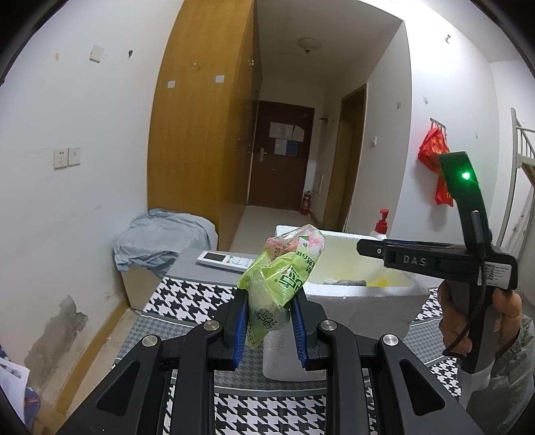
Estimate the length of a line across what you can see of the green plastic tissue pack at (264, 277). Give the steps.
Physical size: about 2.8 cm
Endpoints: (247, 269), (295, 293)
Apparent size = sqrt((295 - 247)^2 + (293 - 269)^2) = 54 px
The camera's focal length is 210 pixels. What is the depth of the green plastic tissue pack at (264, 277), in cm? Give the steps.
Distance = focal length * physical size / apparent size = 210 * 2.8 / 54 = 10.9 cm
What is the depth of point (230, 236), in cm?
216.0
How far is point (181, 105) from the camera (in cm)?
112.3
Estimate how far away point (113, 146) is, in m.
0.83
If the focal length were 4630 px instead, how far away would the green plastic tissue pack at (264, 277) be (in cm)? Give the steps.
Distance = focal length * physical size / apparent size = 4630 * 2.8 / 54 = 240.1 cm
